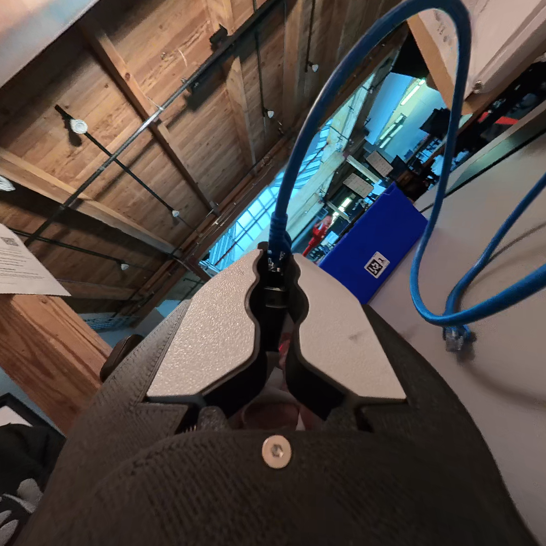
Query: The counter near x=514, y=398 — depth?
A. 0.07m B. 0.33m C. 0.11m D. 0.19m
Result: C.
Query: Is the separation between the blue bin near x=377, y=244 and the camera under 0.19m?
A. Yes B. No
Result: B.
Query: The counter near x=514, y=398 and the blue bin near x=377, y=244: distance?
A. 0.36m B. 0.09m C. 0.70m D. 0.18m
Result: A.
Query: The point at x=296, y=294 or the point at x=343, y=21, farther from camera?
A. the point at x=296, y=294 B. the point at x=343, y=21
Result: B.
